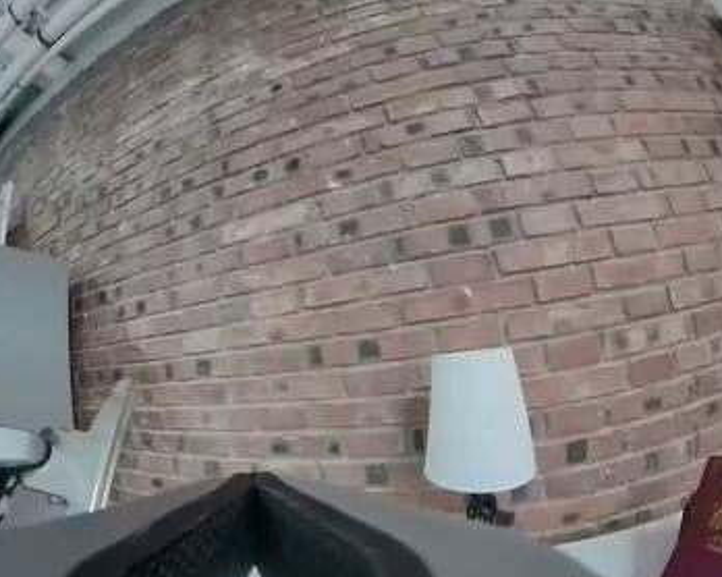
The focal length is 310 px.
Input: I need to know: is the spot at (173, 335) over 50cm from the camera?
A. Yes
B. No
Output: A
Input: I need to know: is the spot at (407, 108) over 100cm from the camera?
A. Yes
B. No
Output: B
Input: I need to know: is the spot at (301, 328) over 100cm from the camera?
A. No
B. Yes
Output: A
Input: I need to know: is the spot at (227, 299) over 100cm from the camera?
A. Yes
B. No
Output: B
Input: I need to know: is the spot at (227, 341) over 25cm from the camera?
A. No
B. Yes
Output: B
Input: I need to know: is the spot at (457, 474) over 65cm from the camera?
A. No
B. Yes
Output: A
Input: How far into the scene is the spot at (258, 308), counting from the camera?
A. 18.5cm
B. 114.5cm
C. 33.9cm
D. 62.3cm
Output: D
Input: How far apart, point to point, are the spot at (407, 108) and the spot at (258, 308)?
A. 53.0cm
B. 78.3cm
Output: A
